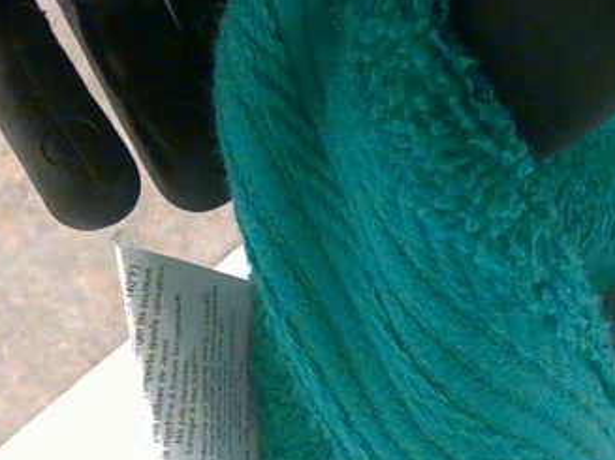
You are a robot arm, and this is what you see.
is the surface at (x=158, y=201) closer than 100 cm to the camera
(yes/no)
yes
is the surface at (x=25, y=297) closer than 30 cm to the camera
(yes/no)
no
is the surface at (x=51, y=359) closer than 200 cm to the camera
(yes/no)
yes
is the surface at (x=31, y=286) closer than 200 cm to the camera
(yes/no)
yes
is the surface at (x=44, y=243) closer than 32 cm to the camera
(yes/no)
no
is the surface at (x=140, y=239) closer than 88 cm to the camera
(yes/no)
yes
